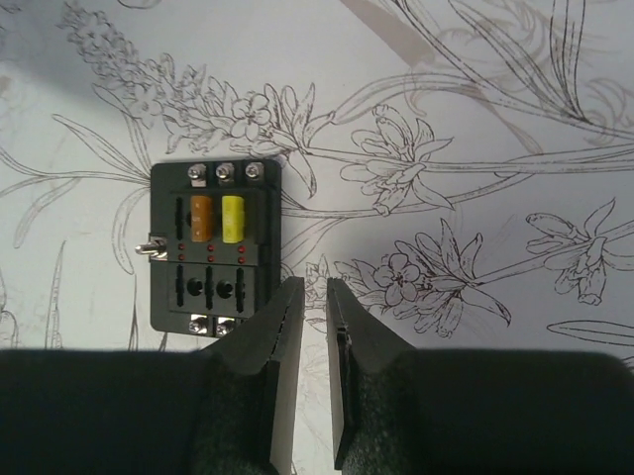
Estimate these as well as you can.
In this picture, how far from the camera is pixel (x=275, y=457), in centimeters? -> roughly 7.8 centimeters
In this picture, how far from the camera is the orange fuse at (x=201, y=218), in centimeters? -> roughly 16.1 centimeters
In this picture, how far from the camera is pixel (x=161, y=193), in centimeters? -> roughly 19.4 centimeters
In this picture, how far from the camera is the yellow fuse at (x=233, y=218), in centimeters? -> roughly 15.7 centimeters
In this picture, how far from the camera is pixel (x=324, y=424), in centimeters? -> roughly 17.9 centimeters
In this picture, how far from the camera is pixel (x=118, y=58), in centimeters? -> roughly 20.6 centimeters
